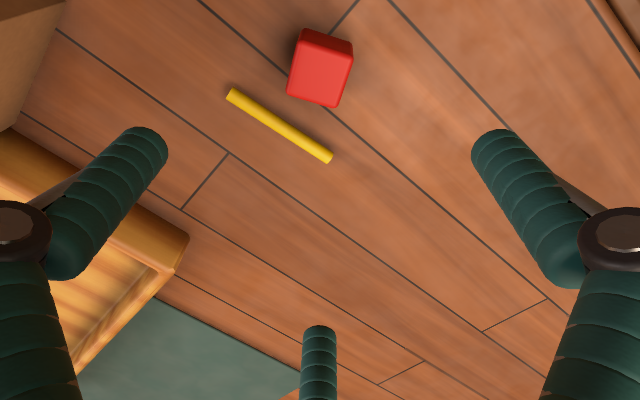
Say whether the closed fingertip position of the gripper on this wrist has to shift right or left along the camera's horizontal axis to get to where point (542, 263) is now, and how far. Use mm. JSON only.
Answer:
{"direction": "right", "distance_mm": 43}

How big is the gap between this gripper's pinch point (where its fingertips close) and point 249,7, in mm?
216

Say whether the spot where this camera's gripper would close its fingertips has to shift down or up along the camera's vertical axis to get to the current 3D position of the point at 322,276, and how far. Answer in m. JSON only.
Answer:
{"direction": "down", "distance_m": 0.079}

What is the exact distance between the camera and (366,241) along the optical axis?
1.336ft

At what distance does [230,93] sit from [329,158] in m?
0.10

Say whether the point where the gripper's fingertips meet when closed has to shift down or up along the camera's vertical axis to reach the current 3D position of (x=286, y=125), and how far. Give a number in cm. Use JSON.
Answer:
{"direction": "up", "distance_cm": 7.0}

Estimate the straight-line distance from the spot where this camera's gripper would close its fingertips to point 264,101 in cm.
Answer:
21.6

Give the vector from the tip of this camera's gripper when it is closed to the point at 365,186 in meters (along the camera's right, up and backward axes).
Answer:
(0.043, 0.021, -0.237)

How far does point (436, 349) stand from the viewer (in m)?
0.51

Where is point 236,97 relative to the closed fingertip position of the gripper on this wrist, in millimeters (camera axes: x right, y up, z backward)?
(-66, 89, -179)

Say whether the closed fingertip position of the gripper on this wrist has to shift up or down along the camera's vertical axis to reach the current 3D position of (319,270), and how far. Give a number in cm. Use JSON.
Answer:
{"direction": "down", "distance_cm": 7.1}

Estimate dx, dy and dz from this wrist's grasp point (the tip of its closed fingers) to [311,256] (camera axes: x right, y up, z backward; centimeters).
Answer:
(-0.9, -5.3, -29.4)

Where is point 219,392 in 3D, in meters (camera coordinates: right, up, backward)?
(-0.154, -0.295, -0.596)

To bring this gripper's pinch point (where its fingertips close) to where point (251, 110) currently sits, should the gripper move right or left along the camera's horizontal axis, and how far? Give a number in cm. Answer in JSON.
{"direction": "left", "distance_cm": 5.5}

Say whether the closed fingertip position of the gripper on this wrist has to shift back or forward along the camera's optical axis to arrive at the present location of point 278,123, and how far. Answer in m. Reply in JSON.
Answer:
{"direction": "forward", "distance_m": 0.191}

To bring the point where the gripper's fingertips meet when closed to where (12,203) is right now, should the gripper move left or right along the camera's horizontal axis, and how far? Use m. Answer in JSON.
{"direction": "left", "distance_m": 0.055}

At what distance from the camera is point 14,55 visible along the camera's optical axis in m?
0.27

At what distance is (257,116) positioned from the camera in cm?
31.7
